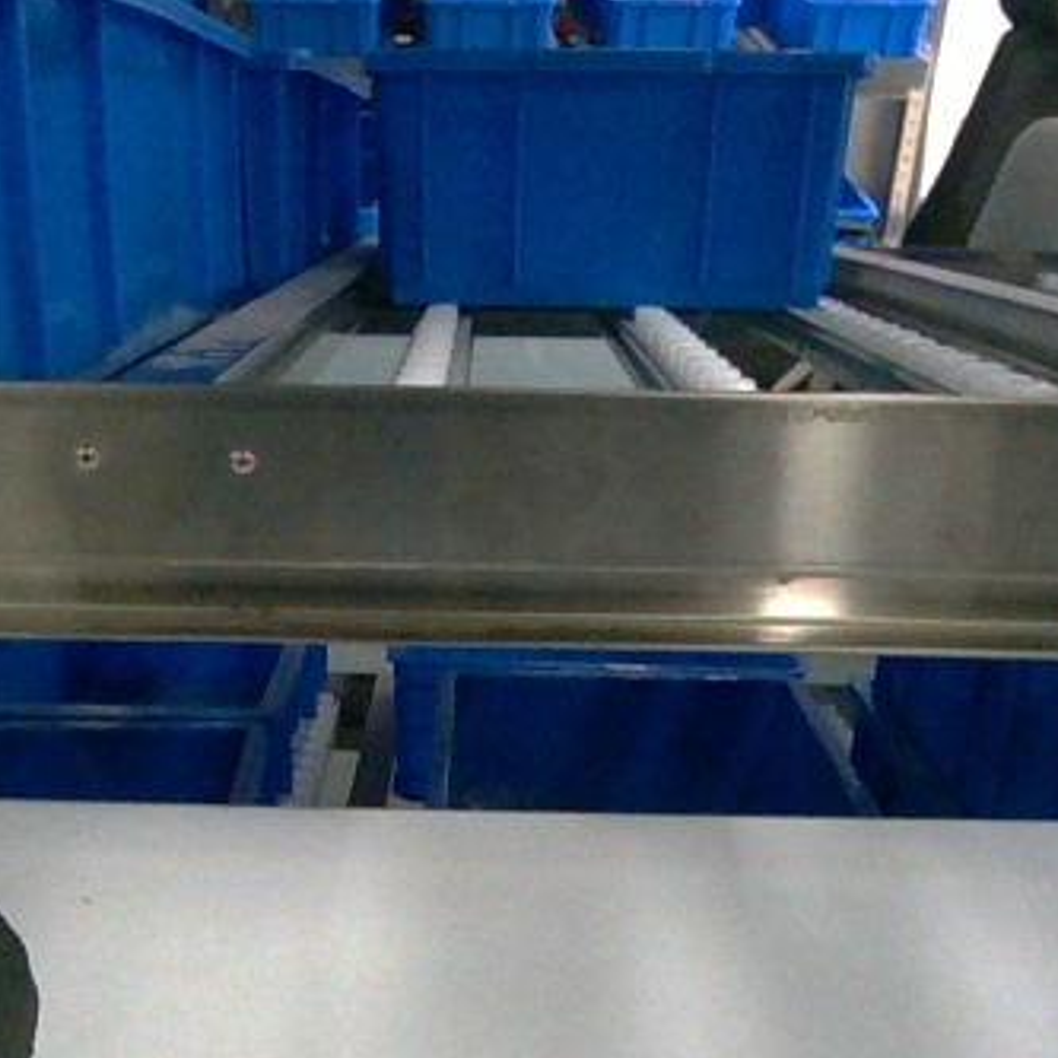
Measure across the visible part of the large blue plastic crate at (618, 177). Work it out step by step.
Actual size ~ 32.1 cm
Edge pixels: (386, 177), (840, 177)
Apparent size = 840 - 386 = 454 px
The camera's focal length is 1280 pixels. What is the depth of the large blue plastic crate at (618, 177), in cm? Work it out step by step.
Depth = focal length * actual size / apparent size = 1280 * 32.1 / 454 = 90.5 cm
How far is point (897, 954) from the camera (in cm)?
48.0
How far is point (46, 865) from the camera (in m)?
0.517
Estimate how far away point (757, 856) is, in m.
0.530
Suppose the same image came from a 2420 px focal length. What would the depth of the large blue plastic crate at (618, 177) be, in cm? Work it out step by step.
Depth = focal length * actual size / apparent size = 2420 * 32.1 / 454 = 171.1 cm
